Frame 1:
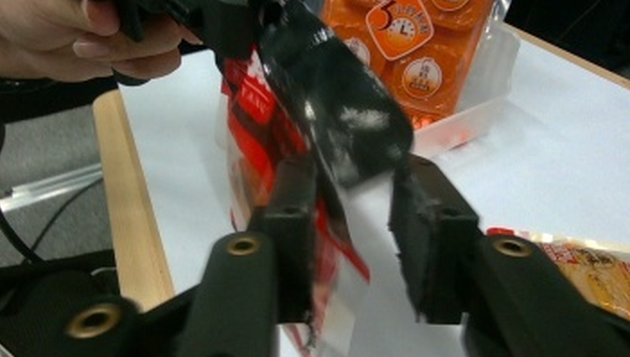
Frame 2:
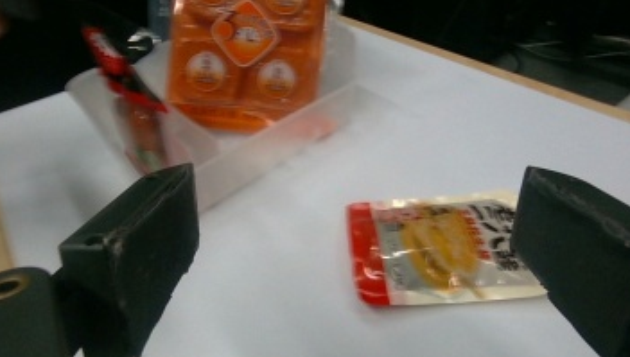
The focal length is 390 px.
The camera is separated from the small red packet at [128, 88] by 29 centimetres.
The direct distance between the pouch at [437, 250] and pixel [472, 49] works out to 150 centimetres.
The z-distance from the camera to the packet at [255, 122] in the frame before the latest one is 14 centimetres.
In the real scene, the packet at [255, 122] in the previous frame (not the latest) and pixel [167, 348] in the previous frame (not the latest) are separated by 9 centimetres, point to point.
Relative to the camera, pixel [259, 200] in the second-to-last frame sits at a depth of 15 centimetres.
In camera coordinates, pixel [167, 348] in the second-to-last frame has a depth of 7 centimetres.
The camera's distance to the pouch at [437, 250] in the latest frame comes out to 26 centimetres.
